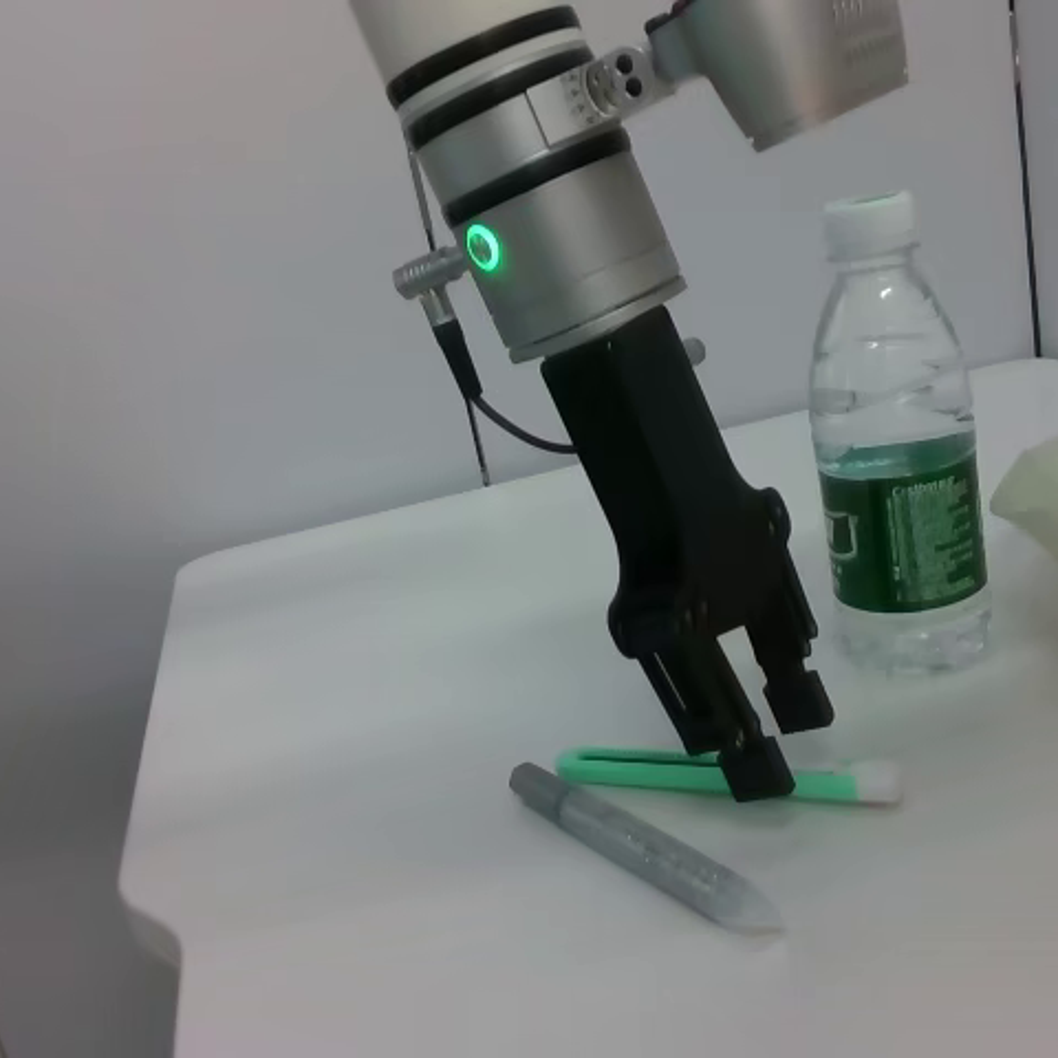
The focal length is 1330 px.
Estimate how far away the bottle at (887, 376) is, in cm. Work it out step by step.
Actual size: about 17.6 cm
Edges: (870, 200), (917, 671)
Size in the image = sqrt((917 - 870)^2 + (671 - 200)^2) = 473 px
Depth = focal length * actual size / size in the image = 1330 * 17.6 / 473 = 49.5 cm
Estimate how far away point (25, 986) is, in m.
0.893
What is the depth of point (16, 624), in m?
0.823
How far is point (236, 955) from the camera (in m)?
0.412
